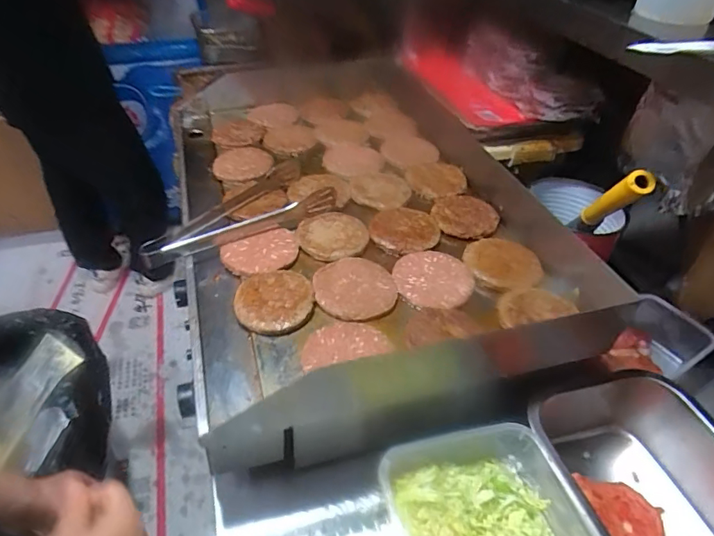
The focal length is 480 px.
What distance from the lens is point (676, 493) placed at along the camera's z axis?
599 millimetres

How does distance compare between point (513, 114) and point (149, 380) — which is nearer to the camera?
point (513, 114)

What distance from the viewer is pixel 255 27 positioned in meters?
1.198

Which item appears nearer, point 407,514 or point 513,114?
point 407,514

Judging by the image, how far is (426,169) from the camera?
0.799 m

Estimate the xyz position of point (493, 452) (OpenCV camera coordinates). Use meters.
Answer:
(0.150, 0.204, 0.551)

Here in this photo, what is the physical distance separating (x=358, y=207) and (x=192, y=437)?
958 millimetres

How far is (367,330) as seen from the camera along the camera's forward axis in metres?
0.559

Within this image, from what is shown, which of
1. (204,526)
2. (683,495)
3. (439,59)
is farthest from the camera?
(204,526)

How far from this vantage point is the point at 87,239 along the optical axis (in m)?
1.494

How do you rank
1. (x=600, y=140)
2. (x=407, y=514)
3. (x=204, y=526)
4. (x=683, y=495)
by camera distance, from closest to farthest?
(x=407, y=514)
(x=683, y=495)
(x=600, y=140)
(x=204, y=526)

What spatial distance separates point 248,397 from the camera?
0.503m

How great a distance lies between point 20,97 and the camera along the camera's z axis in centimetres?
125.4

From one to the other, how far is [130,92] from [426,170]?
111.5 centimetres

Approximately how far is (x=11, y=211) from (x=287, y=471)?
166.9 centimetres

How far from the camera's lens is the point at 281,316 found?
22.26 inches

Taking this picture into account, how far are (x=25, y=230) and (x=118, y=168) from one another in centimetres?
64.4

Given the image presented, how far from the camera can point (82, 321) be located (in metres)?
1.008

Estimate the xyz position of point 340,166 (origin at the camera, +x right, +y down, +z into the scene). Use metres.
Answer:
(-0.030, -0.175, 0.813)

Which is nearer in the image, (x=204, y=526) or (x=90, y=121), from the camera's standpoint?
(x=204, y=526)

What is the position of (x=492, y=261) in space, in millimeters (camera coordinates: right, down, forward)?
(178, -10, 648)

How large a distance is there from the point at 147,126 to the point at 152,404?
890 mm

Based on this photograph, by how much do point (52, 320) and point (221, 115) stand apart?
0.547 metres
